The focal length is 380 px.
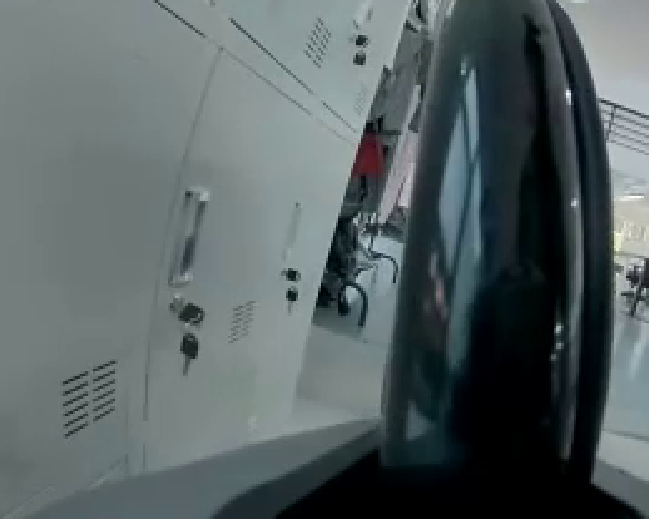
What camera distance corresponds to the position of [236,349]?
2.027 feet

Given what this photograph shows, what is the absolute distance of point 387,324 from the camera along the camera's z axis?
1648mm

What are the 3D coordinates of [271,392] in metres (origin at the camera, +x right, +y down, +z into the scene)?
(-0.120, 0.285, 0.827)

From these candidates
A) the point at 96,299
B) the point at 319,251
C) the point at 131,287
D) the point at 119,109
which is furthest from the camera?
the point at 319,251

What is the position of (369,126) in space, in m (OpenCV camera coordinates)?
(0.163, -0.527, 1.452)

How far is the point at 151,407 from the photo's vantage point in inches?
17.23

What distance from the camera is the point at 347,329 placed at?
1.512 m

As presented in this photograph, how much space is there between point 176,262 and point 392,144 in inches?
56.26

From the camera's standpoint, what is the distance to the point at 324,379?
4.858 ft

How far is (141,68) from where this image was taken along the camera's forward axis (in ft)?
0.939

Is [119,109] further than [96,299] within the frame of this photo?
No

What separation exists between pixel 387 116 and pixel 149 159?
1.425 metres

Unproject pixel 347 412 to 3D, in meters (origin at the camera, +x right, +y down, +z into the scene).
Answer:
(0.068, 0.590, 1.438)

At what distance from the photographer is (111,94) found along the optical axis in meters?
0.271

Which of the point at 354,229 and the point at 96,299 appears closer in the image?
the point at 96,299

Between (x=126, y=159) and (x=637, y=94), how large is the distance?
789.1cm

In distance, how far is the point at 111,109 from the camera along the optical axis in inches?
10.93

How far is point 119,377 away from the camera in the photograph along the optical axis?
376 millimetres

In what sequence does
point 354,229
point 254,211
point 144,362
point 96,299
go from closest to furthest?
point 96,299
point 144,362
point 254,211
point 354,229

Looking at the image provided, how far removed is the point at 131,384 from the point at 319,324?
112.6 centimetres

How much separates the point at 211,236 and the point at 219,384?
0.248 m

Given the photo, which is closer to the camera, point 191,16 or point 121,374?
point 191,16

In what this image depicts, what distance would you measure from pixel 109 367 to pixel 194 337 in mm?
98
